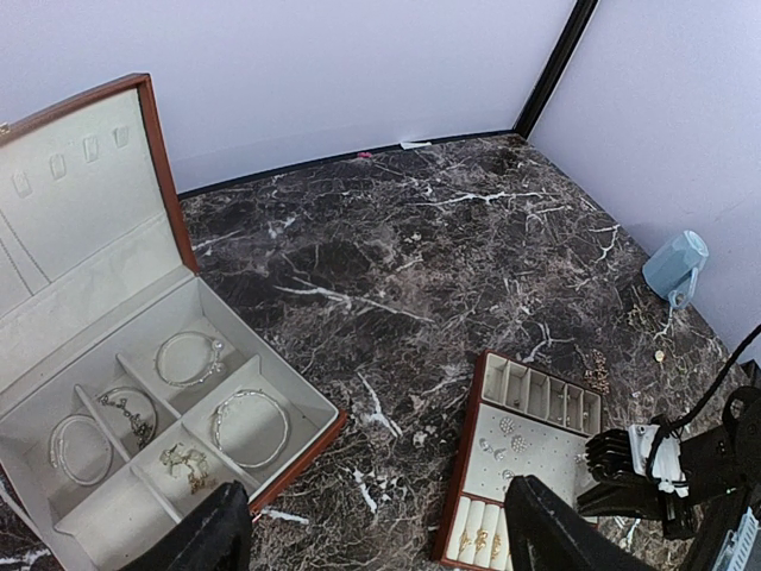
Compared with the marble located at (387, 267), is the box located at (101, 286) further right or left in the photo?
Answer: left
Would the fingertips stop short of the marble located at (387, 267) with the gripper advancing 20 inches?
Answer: nope
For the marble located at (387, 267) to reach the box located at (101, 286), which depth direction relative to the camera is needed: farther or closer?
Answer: closer
